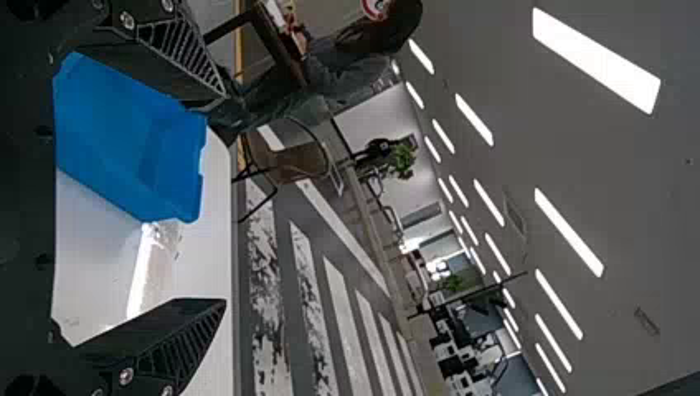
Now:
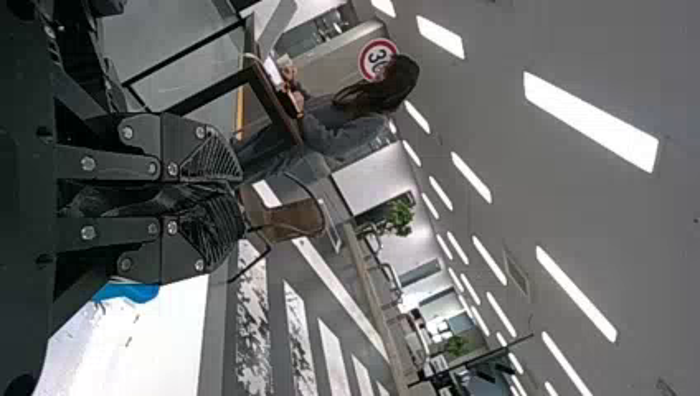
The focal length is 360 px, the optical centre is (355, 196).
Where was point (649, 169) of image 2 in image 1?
[648, 110]
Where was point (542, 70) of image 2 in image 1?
[551, 6]
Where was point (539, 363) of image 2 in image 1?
[530, 298]
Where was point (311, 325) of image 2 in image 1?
[317, 263]
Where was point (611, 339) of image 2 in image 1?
[597, 273]
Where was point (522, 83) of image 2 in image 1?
[530, 20]
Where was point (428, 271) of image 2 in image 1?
[429, 213]
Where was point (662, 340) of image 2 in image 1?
[644, 274]
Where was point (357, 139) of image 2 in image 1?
[360, 81]
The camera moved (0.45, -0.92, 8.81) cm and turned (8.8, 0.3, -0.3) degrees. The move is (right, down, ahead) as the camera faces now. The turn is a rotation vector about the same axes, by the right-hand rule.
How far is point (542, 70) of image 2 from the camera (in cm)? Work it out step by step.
In image 1: (551, 6)
Lens distortion: small
With the camera's turn undone = (551, 6) rotated by (-8.8, -0.3, 0.3) degrees = (537, 73)
Shift in x = 537 - 542 = -5 px, too small to triangulate
Depth ≈ 293.5 cm
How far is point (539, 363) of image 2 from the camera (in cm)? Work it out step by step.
In image 1: (530, 298)
Lens distortion: small
With the camera's turn undone = (530, 298) rotated by (-8.8, -0.3, 0.3) degrees = (537, 362)
Shift in x = 537 - 539 = -2 px, too small to triangulate
Depth ≈ 691.8 cm
